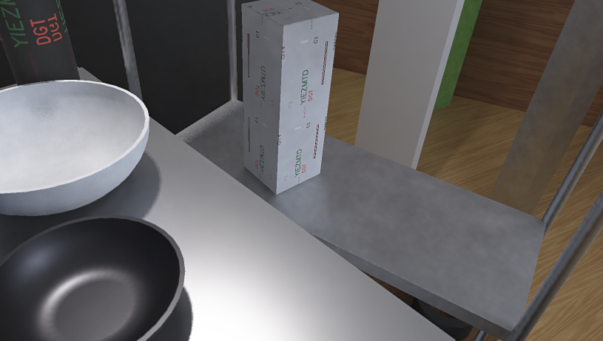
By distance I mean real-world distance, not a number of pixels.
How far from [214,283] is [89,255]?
8.6 cm

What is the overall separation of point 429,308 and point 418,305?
0.064ft

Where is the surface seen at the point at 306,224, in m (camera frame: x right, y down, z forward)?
(0.006, 0.062, 0.512)

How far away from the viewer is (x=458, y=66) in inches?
108.34

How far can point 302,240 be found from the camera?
1.122 ft

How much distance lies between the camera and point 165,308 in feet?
0.888

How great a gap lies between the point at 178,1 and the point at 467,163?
1.971 m

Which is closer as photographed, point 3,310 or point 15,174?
point 3,310

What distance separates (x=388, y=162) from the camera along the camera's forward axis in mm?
616

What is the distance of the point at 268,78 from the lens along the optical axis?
1.541 ft

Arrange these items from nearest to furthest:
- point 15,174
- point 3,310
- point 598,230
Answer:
1. point 3,310
2. point 598,230
3. point 15,174

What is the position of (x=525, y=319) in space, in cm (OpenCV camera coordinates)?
(19.9, 13.2, 39.7)

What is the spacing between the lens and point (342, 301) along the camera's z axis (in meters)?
0.301

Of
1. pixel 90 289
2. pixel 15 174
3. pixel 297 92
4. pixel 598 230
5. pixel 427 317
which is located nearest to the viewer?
pixel 90 289

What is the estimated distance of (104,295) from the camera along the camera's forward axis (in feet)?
0.946

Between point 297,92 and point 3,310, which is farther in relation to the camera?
point 297,92

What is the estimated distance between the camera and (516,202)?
1949 mm

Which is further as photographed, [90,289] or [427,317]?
[427,317]

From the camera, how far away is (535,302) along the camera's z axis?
1.255 ft

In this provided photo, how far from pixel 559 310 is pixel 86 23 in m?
1.843

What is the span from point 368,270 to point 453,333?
0.372 meters

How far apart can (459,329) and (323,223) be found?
1.289 feet

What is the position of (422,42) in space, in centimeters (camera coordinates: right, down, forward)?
(45.2, -48.0, 168.7)
